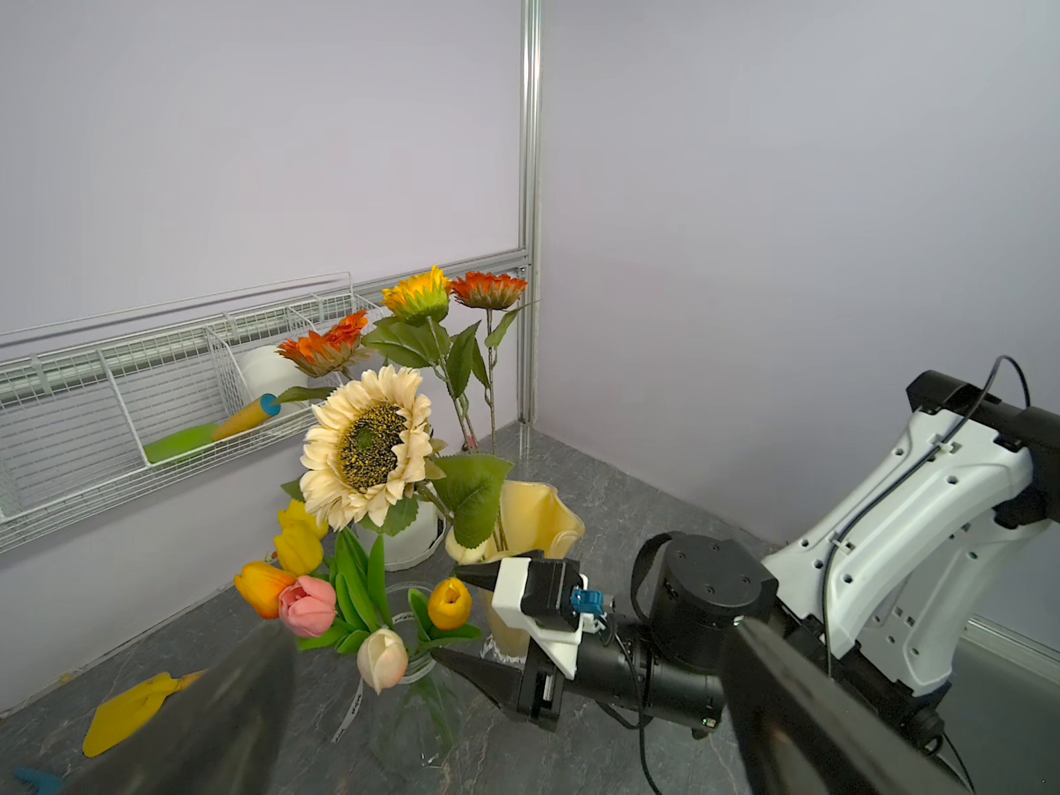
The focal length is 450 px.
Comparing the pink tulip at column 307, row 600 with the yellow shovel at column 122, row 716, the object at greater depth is the yellow shovel.
